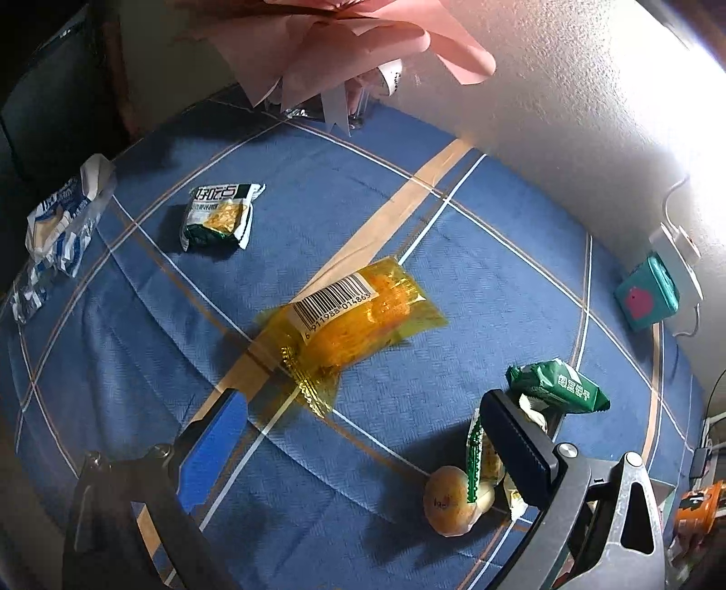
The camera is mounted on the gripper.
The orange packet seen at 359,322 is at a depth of 15.5 centimeters.
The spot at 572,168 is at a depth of 25.7 centimeters.
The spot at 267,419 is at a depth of 16.3 centimeters.
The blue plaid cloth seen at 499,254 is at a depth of 24.5 centimeters.
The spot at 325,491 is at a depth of 15.0 centimeters.
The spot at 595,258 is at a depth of 27.9 centimeters.
